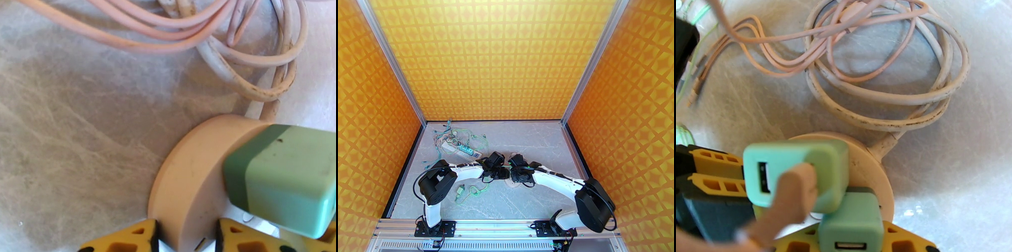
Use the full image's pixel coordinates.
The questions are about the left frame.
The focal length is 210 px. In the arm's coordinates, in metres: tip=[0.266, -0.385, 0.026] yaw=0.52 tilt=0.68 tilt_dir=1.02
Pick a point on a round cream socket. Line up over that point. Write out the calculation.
Round cream socket: at (192, 179)
Spot straight below the gripper: (188, 223)
Gap right in the picture ~ 0.000 m
Gap up in the picture ~ 0.026 m
Picture right, in the arm's axes = (cos(yaw), sin(yaw)) = (cos(0.52), sin(0.52)) = (0.868, 0.497)
Picture up, in the arm's axes = (-sin(yaw), cos(yaw)) = (-0.497, 0.868)
Move = gap right * picture right + gap up * picture up = 0.000 * (0.868, 0.497) + 0.026 * (-0.497, 0.868) = (-0.013, 0.023) m
New position = tip + move = (0.266, -0.385) + (-0.013, 0.023) = (0.253, -0.362) m
Distance to move = sqrt((-0.013)**2 + 0.023**2) = 0.026 m
Lined up before the move (within 0.02 m)? 0.026 >= 0.02, so no
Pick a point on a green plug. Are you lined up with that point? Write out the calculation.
Green plug: at (290, 179)
Spot straight below the gripper: (188, 223)
Gap right in the picture ~ 0.014 m
Gap up in the picture ~ 0.034 m
Picture right, in the arm's axes = (cos(yaw), sin(yaw)) = (cos(0.52), sin(0.52)) = (0.868, 0.497)
Picture up, in the arm's axes = (-sin(yaw), cos(yaw)) = (-0.497, 0.868)
Move = gap right * picture right + gap up * picture up = 0.014 * (0.868, 0.497) + 0.034 * (-0.497, 0.868) = (-0.005, 0.036) m
New position = tip + move = (0.266, -0.385) + (-0.005, 0.036) = (0.261, -0.349) m
Distance to move = sqrt((-0.005)**2 + 0.036**2) = 0.036 m
Lined up (within 0.02 m)? 0.036 >= 0.02, so no
